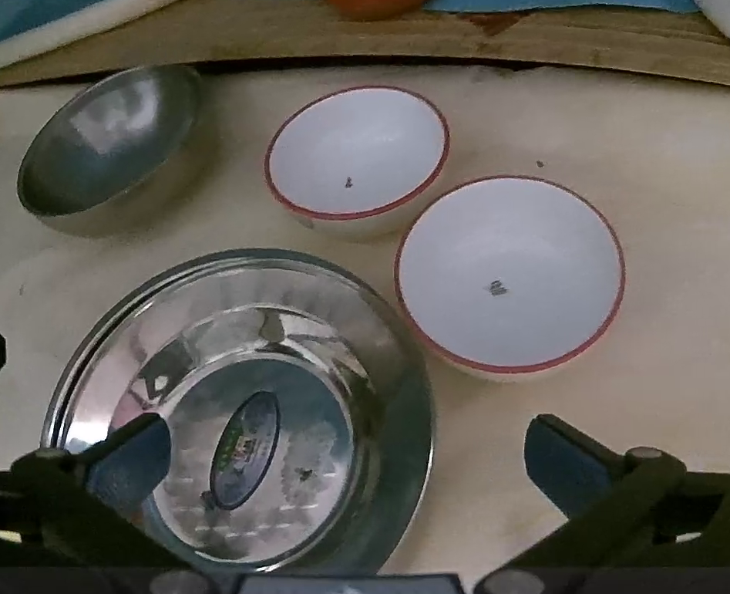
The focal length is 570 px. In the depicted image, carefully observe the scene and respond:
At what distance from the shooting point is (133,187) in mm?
259

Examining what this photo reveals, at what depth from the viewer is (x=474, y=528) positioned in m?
0.185

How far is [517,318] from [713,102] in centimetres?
13.4

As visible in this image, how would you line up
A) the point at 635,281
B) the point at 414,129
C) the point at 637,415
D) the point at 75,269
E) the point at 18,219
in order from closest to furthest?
the point at 637,415 < the point at 635,281 < the point at 414,129 < the point at 75,269 < the point at 18,219

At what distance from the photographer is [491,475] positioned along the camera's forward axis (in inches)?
7.65

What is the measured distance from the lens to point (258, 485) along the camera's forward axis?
0.684 ft

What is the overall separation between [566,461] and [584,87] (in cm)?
21.1

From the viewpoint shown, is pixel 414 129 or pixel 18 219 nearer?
pixel 414 129

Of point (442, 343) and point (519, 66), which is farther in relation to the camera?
point (519, 66)

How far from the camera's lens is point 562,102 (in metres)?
0.261

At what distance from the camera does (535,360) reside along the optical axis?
19.8 cm

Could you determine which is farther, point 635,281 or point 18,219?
point 18,219

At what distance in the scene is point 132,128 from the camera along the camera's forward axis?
314 millimetres

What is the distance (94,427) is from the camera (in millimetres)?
226

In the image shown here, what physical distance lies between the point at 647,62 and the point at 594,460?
189 millimetres

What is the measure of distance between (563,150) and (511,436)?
0.143m

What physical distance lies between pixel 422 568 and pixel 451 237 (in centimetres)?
12.6

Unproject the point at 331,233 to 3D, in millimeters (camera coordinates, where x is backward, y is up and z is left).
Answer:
(-251, 28, 14)

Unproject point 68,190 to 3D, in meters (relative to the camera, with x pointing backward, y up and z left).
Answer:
(-0.301, 0.062, 0.173)

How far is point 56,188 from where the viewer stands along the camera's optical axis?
0.299 metres

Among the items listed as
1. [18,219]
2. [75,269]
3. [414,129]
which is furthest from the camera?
[18,219]

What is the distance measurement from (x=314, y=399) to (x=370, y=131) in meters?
0.136

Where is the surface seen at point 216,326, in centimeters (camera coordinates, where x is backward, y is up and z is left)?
(-23.5, -1.3, 6.2)
